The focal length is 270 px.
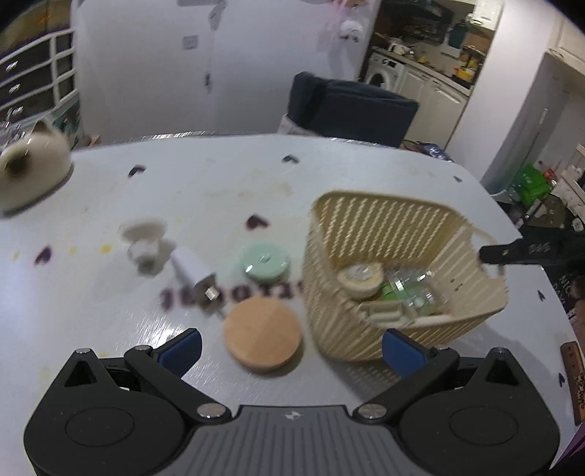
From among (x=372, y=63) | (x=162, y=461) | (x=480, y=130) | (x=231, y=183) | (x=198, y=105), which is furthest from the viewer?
(x=372, y=63)

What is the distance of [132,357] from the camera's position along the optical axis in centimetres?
8.2

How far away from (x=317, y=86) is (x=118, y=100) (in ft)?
2.656

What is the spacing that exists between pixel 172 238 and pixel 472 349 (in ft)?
1.272

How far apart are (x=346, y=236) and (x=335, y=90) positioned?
512 millimetres

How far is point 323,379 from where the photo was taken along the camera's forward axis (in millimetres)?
231

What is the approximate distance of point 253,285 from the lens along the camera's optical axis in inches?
11.02

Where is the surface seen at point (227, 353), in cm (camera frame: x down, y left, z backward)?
(7.7, 5.7, -23.1)

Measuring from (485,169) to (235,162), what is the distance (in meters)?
1.746

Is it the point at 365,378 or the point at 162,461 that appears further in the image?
the point at 365,378

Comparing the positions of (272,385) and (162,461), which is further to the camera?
(272,385)

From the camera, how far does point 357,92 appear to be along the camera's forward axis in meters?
0.593

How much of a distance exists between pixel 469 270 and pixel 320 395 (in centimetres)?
20.9

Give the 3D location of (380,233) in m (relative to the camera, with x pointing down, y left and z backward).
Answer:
(-0.037, -0.097, -0.285)

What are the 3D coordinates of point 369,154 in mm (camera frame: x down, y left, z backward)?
(-234, -162, -517)

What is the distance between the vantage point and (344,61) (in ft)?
2.828

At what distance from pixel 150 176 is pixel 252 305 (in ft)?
0.904

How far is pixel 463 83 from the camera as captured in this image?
4.468 ft

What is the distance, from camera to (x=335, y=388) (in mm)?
227

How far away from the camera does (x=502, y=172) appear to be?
1373mm

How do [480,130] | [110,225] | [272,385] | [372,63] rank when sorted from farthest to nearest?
[372,63]
[480,130]
[110,225]
[272,385]

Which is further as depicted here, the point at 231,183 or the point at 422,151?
the point at 422,151

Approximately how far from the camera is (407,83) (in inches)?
75.74
